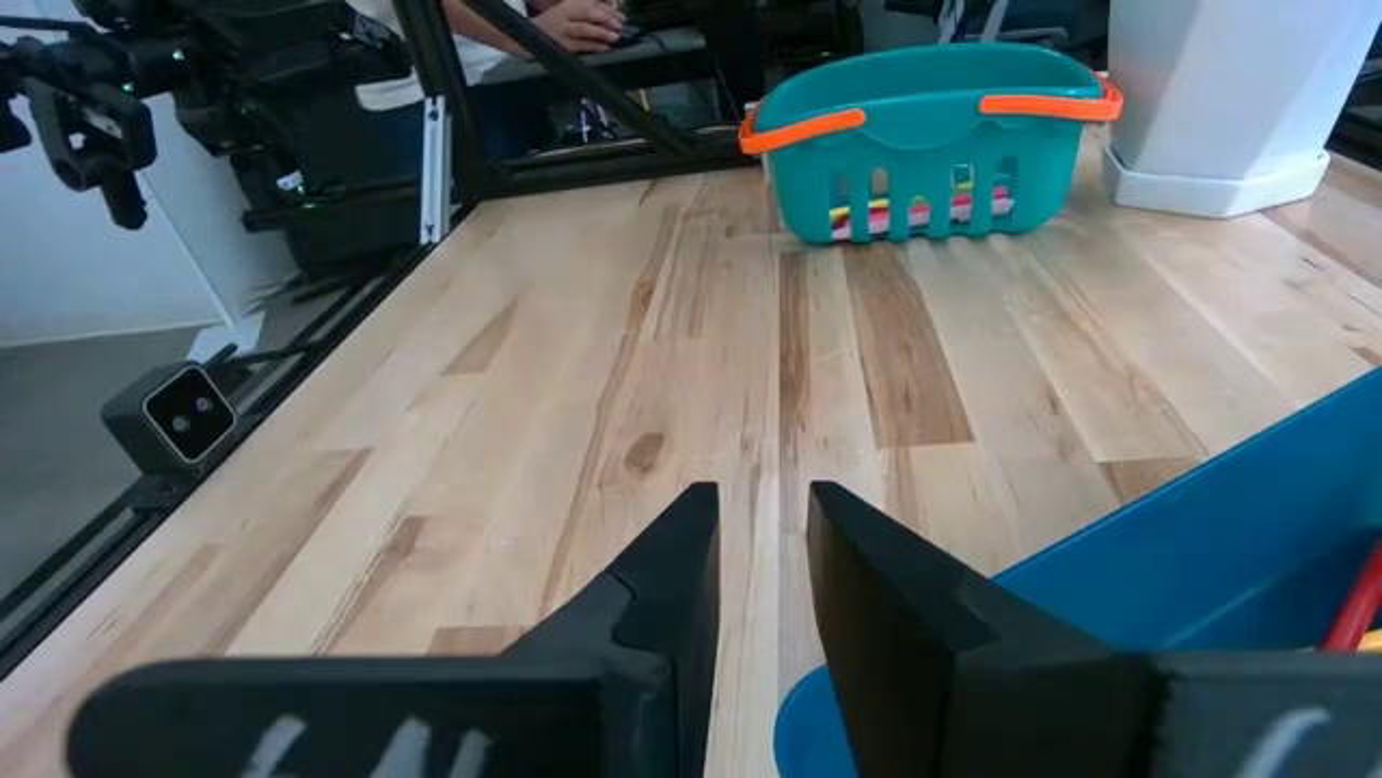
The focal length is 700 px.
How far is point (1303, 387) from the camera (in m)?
0.31
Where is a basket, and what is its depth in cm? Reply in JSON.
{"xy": [899, 130], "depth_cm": 44.0}
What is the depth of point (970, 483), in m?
0.29
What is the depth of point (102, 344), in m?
2.90
